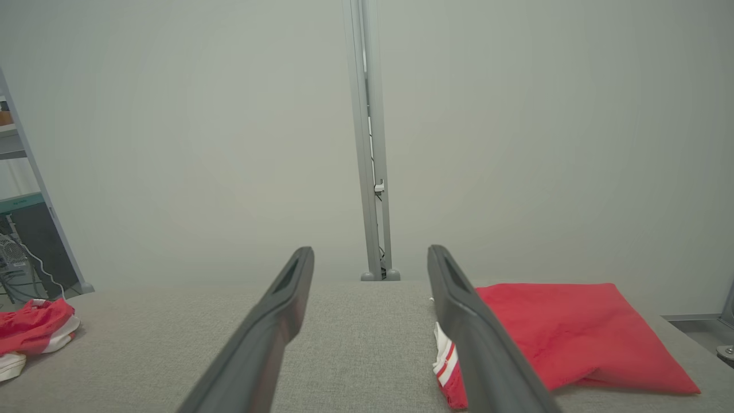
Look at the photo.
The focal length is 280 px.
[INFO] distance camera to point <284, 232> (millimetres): 803
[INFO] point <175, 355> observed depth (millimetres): 335
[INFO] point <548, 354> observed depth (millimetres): 261
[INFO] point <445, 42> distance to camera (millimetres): 644
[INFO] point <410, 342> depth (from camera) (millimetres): 323
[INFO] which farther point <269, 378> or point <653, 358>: point <653, 358>
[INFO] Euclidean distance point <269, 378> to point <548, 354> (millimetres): 290
